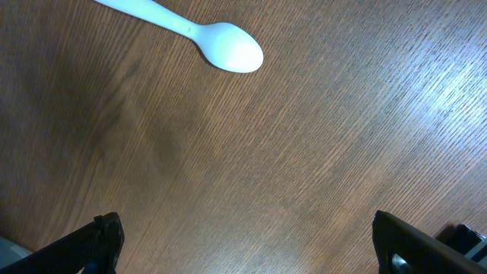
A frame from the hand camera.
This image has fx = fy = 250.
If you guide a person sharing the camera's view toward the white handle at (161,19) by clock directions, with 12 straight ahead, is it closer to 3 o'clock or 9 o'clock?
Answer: 9 o'clock.
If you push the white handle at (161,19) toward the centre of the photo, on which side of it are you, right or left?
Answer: Left.
